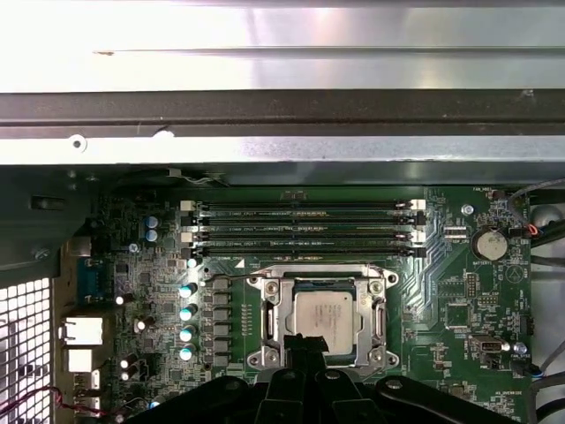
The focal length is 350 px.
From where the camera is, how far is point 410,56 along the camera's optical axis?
0.257 m

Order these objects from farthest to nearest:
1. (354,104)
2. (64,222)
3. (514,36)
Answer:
(514,36) > (64,222) > (354,104)

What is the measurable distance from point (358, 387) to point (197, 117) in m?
0.089

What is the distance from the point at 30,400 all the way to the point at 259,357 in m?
0.130

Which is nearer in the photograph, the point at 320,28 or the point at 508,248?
the point at 508,248

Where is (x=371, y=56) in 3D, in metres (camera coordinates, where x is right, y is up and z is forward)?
(0.066, 0.119, 0.258)

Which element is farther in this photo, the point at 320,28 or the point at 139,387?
the point at 320,28

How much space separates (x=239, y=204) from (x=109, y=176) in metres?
0.084

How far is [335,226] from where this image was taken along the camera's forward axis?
0.774ft

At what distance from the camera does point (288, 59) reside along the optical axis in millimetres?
259

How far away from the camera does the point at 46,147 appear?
91mm

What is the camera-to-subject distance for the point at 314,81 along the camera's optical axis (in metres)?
0.259

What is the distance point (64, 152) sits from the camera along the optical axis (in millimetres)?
91

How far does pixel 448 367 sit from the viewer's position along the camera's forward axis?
9.28 inches

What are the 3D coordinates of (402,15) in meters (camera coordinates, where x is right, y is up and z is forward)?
(0.089, 0.149, 0.257)

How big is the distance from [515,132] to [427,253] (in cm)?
15.9

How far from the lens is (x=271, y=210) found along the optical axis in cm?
23.7

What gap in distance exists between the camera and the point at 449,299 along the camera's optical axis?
23.6 centimetres

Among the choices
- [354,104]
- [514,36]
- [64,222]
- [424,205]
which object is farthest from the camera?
[514,36]

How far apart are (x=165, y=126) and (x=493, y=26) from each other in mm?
274

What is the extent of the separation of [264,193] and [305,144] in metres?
0.149

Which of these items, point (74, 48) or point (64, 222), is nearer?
point (64, 222)

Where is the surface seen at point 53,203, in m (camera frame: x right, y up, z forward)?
(-0.108, 0.006, 0.163)
